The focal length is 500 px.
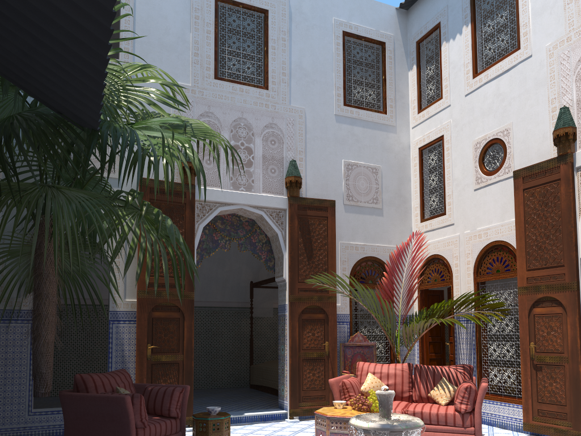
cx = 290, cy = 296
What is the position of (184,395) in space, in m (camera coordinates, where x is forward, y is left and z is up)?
(4.02, 0.86, -0.80)

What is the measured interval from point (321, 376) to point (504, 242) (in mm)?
2407

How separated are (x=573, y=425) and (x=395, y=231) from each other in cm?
304

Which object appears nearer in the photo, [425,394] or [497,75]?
[425,394]

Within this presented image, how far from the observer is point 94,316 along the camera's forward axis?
739cm

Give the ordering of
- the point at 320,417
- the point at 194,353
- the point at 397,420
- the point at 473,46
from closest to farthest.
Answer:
the point at 397,420 < the point at 320,417 < the point at 473,46 < the point at 194,353

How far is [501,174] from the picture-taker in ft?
16.8

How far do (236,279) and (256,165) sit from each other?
3.01 meters

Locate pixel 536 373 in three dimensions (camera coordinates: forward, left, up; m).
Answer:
(4.57, -2.26, -0.70)

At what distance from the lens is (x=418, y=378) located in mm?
4655

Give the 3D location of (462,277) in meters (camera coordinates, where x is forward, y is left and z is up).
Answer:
(5.58, -1.93, 0.22)

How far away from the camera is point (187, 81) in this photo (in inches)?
211

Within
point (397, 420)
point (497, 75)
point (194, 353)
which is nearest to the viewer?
point (397, 420)

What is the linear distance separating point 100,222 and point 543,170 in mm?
3884

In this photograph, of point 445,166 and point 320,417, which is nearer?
point 320,417

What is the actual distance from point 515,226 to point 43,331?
4217 millimetres

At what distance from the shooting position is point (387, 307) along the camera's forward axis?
4.97 m

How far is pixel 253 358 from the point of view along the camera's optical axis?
806 centimetres

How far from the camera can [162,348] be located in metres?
4.97

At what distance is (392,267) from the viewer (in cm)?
532

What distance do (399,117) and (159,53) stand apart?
3.07 metres

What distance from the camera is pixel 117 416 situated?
3.41 metres

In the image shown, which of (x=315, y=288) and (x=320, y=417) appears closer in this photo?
(x=320, y=417)
